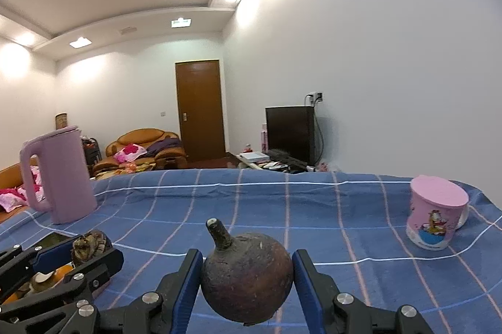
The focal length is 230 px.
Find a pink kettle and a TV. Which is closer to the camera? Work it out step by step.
Pink kettle: pixel (70, 199), depth: about 40.5 cm
TV: pixel (291, 124), depth: about 174.1 cm
Comparison: 40.5 < 174.1
Answer: pink kettle
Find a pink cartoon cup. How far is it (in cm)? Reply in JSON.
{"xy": [437, 202], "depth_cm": 21.6}
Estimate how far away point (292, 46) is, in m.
1.669
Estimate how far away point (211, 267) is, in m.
0.101
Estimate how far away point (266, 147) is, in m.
2.430
